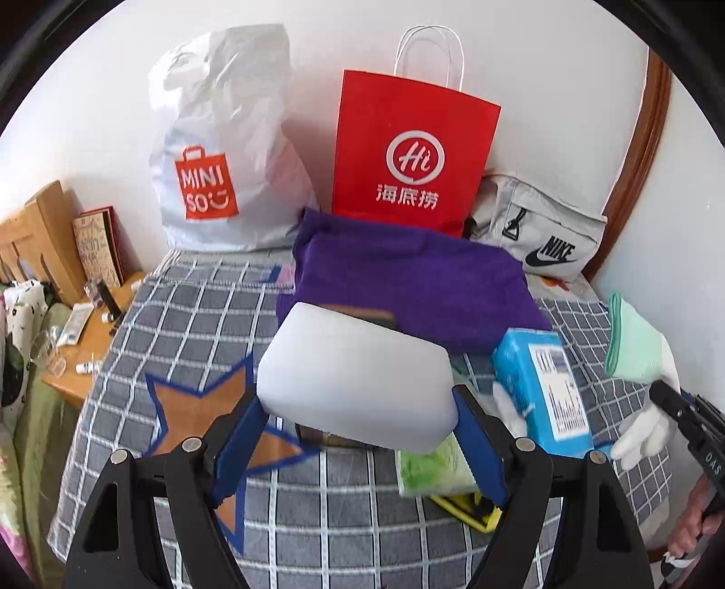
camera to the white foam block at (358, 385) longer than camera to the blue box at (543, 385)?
no

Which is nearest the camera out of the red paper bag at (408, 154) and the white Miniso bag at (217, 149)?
the white Miniso bag

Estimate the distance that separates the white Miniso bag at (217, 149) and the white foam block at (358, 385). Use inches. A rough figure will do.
12 inches

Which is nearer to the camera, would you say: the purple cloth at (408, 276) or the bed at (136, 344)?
the bed

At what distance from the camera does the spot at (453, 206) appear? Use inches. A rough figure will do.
16 inches

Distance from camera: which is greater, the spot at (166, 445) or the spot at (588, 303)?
the spot at (588, 303)

